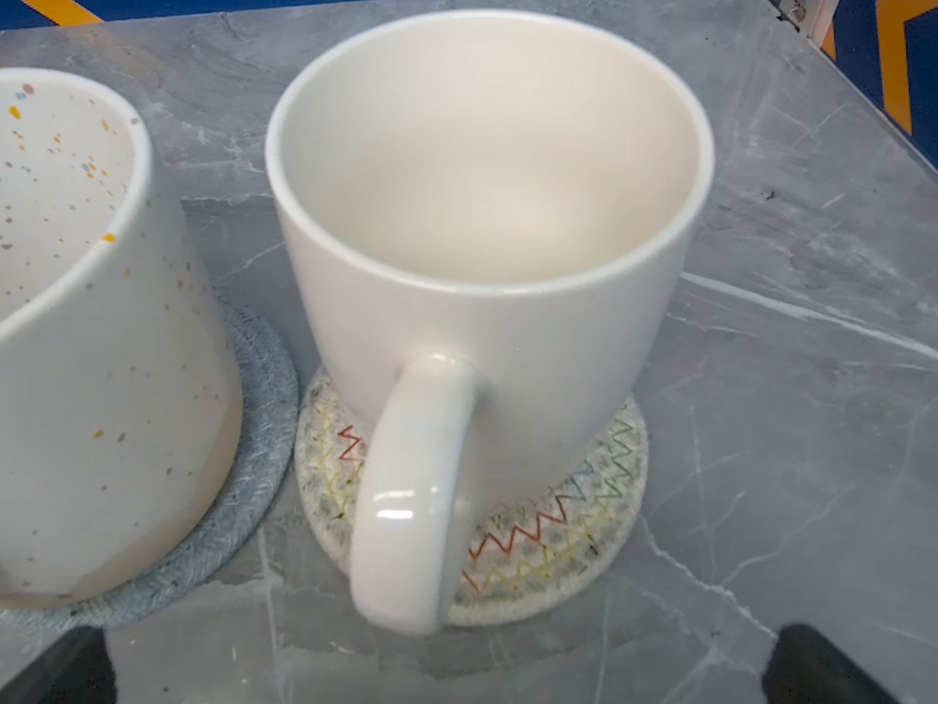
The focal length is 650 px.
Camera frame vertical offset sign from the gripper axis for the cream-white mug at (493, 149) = up
